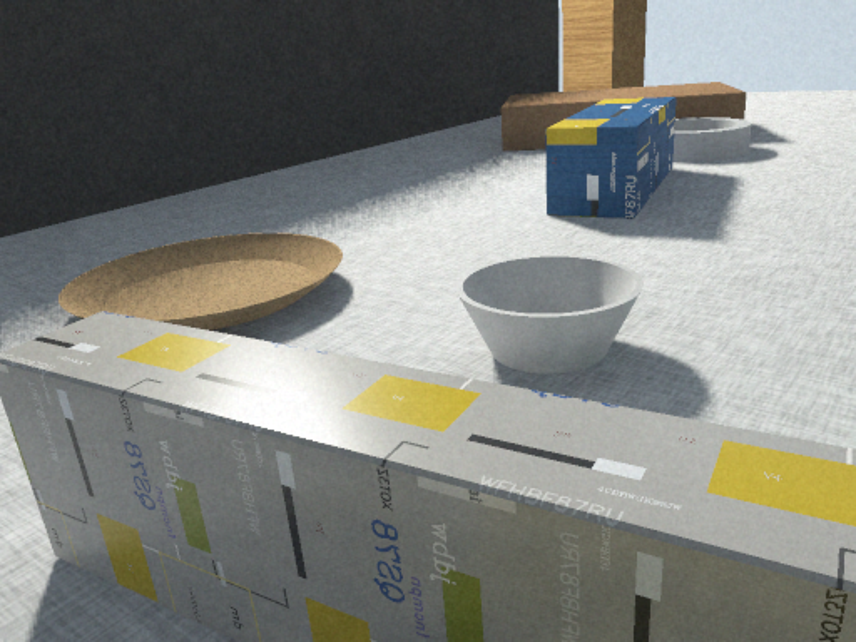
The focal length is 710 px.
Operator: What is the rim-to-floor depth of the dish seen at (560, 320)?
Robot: 2.2 centimeters
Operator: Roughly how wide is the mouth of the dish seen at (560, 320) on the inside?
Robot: 6.3 centimeters
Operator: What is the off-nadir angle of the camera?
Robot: 68 degrees
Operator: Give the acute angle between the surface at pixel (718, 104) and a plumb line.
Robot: 0 degrees
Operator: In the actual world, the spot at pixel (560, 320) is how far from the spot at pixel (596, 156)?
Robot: 23.3 centimeters
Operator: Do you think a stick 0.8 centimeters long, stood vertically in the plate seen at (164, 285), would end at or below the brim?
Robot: yes
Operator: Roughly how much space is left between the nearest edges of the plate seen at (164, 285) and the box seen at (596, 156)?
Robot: 15.2 centimeters
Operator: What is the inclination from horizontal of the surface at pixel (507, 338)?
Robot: 65 degrees
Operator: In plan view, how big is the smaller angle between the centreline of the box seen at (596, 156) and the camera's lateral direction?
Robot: 65 degrees
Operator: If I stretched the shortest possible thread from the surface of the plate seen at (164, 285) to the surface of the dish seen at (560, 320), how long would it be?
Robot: 8.0 centimeters
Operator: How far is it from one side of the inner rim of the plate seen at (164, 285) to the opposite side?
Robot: 13.5 centimeters
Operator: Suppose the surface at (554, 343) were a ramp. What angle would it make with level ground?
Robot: 65 degrees
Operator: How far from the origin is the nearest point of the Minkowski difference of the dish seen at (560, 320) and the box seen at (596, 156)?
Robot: 16.4 centimeters
